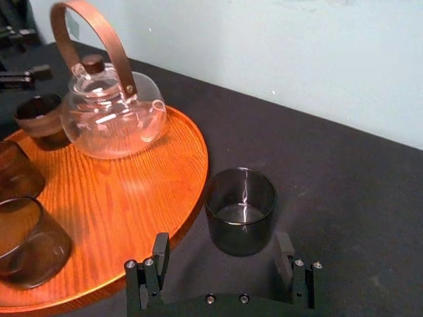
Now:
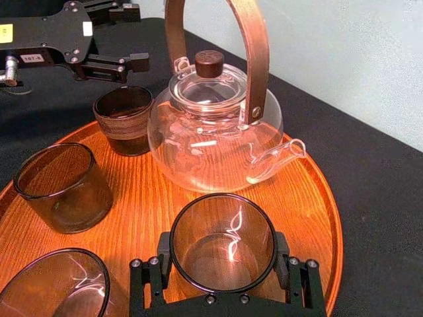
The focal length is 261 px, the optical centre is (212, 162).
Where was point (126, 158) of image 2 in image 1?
[52, 152]
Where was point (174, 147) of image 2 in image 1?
[84, 128]
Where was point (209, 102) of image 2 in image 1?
[100, 89]
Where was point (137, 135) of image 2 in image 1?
[56, 130]
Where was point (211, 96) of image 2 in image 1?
[101, 85]
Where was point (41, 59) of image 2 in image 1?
out of view
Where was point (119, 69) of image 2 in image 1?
[27, 80]
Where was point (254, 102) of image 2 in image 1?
[126, 82]
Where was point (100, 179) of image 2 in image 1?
[30, 164]
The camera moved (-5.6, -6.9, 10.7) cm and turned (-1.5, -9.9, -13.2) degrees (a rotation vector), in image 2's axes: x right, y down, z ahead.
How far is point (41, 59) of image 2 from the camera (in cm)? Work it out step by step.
Same point in image 1: out of view, so can't triangulate
Estimated depth ≈ 26.2 cm
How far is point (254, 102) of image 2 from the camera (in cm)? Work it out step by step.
Same point in image 1: (126, 82)
Lens distortion: small
With the camera's turn undone = (126, 82) rotated by (1.5, 9.9, 13.2) degrees = (193, 65)
Disparity in x = 193 − 254 = -61 px
Pixels from centre = 193 − 212 = -19 px
Depth = (focal length × move right − pixels from centre × move ahead) ÷ disparity = (261 × (-5.6) − (-19) × 10.7) ÷ (-61) = (-1461.6 − (-203.3)) ÷ (-61) = -1258.3 ÷ (-61) = 20.6 cm
